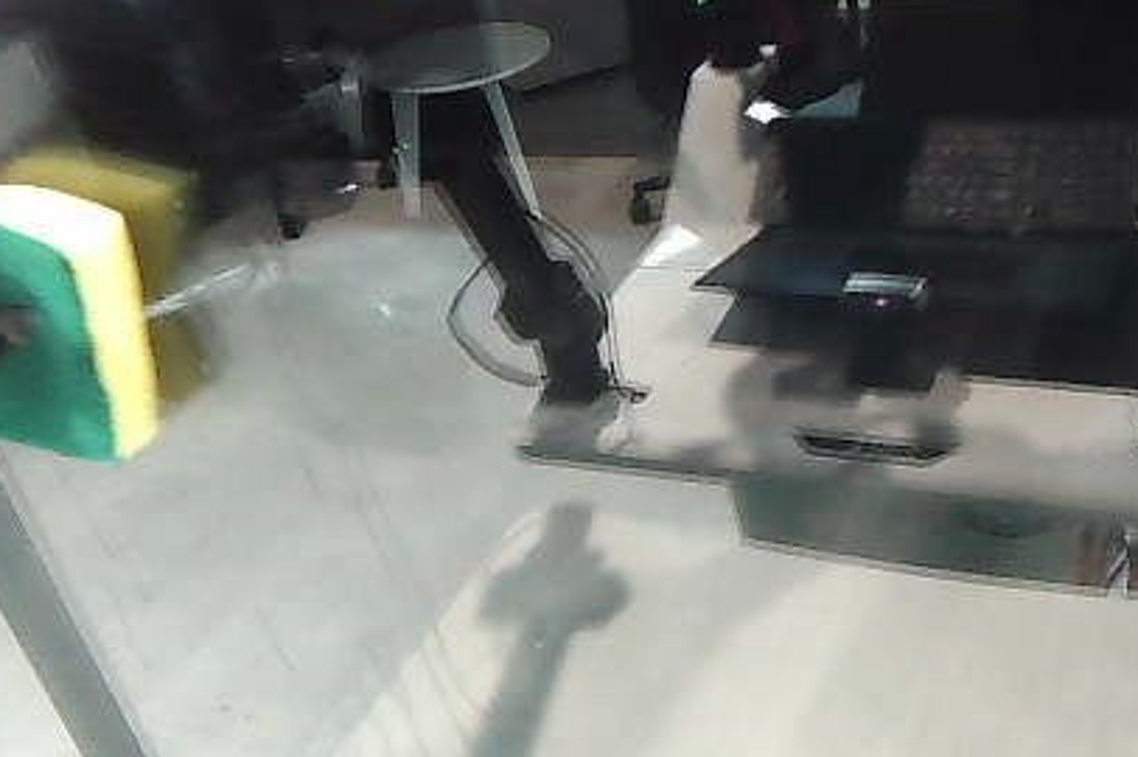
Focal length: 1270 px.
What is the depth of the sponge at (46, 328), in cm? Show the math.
Actual size ≈ 10.6 cm
Opposite edges: (20, 187), (69, 451)
Apparent size = sqrt((69 - 20)^2 + (451 - 187)^2) = 269 px
Depth = focal length * actual size / apparent size = 1270 * 10.6 / 269 = 50.0 cm
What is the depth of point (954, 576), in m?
1.041
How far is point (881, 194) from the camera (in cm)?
152.5
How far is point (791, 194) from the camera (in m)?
1.542
